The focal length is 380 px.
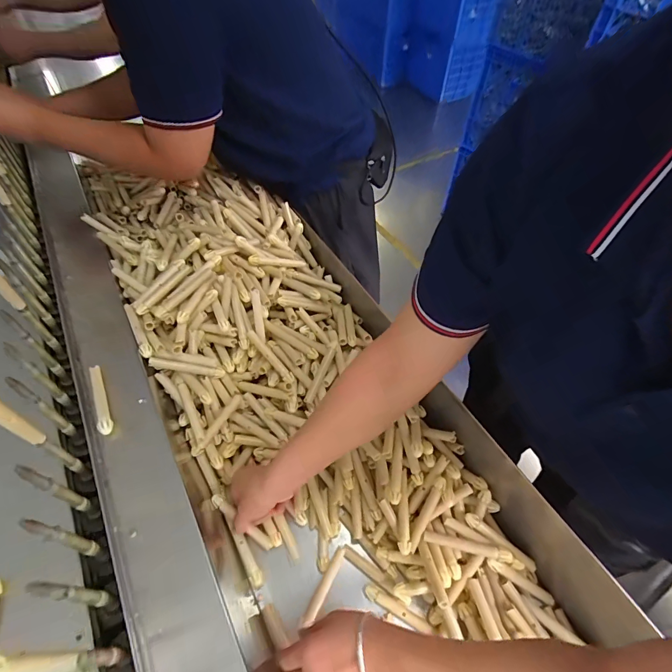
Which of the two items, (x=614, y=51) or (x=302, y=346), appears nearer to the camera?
(x=614, y=51)

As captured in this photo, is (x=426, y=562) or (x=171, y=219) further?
(x=171, y=219)

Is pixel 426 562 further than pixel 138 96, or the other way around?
pixel 138 96

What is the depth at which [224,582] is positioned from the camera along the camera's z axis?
53.4 cm

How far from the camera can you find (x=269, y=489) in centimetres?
49.7

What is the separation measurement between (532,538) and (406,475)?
19.4cm

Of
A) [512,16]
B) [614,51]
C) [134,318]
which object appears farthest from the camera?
[512,16]

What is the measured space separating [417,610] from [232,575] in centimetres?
25.9

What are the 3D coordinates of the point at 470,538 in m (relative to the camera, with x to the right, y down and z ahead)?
(0.184, 0.277, 0.529)

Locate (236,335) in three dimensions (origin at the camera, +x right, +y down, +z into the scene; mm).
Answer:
(-164, -2, 625)

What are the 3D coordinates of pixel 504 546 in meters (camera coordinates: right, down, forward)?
(0.227, 0.282, 0.519)

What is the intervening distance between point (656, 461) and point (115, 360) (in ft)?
3.429

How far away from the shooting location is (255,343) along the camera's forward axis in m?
0.640

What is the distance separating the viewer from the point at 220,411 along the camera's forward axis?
602 millimetres

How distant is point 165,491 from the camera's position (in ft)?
1.872

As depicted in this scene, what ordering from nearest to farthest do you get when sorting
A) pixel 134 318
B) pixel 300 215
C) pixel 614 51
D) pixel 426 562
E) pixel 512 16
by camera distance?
pixel 614 51 < pixel 426 562 < pixel 134 318 < pixel 300 215 < pixel 512 16

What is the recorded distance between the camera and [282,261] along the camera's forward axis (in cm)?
70.9

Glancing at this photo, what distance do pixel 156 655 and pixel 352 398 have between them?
1.130 feet

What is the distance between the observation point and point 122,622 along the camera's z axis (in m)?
0.404

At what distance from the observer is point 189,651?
45.1 centimetres

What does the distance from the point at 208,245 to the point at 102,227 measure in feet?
0.756

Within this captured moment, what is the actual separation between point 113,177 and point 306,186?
509mm

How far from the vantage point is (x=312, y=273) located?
0.749m
